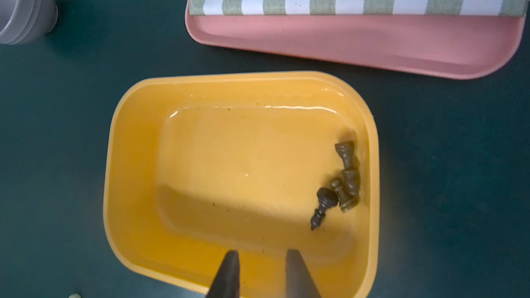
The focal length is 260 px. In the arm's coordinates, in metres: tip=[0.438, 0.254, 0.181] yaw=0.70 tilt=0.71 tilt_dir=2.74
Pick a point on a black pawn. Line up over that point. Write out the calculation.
Black pawn: pixel (328, 197)
Spot straight below the gripper: (317, 206)
Gap right in the image ≈ 0.010 m
Gap up in the image ≈ 0.009 m
Image right, in the arm's axes = (cos(yaw), sin(yaw)) = (cos(0.70), sin(0.70)) = (0.765, 0.644)
Image up, in the arm's axes = (-sin(yaw), cos(yaw)) = (-0.644, 0.765)
Move = gap right × image right + gap up × image up = 0.010 × (0.765, 0.644) + 0.009 × (-0.644, 0.765) = (0.002, 0.013) m
Goal = tip + move = (0.438, 0.254) + (0.002, 0.013) = (0.440, 0.267) m
Length of the move = √(0.002² + 0.013²) = 0.013 m
Lined up before the move (within 0.02 m)? 0.013 < 0.02, so yes
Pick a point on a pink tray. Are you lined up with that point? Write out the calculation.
Pink tray: pixel (452, 47)
Spot straight below the gripper: (317, 206)
Gap right in the image ≈ 0.112 m
Gap up in the image ≈ 0.125 m
Image right, in the arm's axes = (cos(yaw), sin(yaw)) = (cos(0.70), sin(0.70)) = (0.765, 0.644)
Image up, in the arm's axes = (-sin(yaw), cos(yaw)) = (-0.644, 0.765)
Move = gap right × image right + gap up × image up = 0.112 × (0.765, 0.644) + 0.125 × (-0.644, 0.765) = (0.005, 0.168) m
Goal = tip + move = (0.438, 0.254) + (0.005, 0.168) = (0.443, 0.422) m
Length of the move = √(0.005² + 0.168²) = 0.168 m
Lined up (within 0.02 m)? 0.168 ≥ 0.02, so no
